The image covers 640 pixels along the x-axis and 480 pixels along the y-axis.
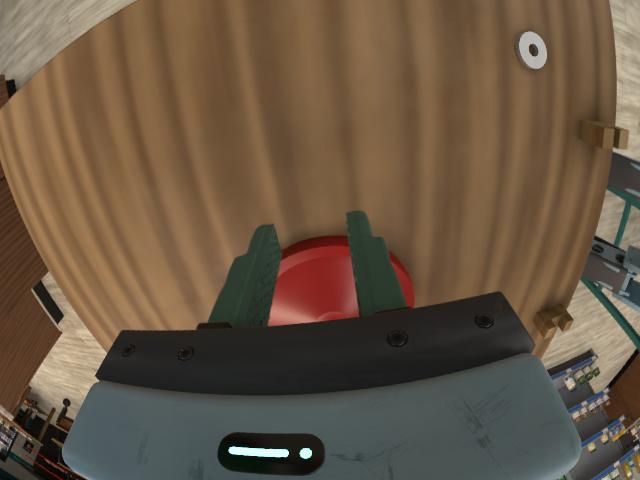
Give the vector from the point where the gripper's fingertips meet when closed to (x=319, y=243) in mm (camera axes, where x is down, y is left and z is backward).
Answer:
(6, -4, -37)

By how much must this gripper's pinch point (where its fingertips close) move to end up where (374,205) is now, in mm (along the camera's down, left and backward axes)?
(-19, -40, -31)

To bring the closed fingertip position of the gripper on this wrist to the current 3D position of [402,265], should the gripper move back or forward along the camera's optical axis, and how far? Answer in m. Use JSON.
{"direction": "forward", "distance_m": 0.048}

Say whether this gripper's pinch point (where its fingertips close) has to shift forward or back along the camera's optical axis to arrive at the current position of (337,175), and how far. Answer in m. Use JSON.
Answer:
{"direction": "forward", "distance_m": 0.021}

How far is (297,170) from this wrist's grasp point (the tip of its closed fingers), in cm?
4.5

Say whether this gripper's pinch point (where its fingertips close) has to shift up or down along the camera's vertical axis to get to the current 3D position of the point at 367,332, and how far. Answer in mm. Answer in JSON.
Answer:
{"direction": "down", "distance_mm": 24}

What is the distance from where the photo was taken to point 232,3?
0.119 meters

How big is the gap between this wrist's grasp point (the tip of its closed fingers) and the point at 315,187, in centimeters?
3.9

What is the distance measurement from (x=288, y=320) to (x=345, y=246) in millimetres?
76

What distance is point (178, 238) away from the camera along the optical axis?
19.7 cm

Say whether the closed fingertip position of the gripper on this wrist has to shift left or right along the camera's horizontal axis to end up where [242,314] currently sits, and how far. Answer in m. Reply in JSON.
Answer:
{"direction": "left", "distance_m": 0.022}

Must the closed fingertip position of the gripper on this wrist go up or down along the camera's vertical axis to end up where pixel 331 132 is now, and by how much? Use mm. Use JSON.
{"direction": "up", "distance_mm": 60}

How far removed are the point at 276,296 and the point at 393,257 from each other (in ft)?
0.293

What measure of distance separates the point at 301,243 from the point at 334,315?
5.9 centimetres

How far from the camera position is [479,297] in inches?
2.44

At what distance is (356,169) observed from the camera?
17.2 cm

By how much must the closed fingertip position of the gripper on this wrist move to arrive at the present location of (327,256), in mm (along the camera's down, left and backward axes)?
(14, -9, -38)

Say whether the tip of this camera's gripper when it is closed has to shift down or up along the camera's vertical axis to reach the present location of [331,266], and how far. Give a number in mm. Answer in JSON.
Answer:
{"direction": "down", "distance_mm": 21}

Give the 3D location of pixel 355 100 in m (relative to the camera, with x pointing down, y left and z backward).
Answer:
(-0.080, -0.020, -0.151)

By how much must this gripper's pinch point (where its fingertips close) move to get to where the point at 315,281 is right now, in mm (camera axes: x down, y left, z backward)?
(32, -1, -44)
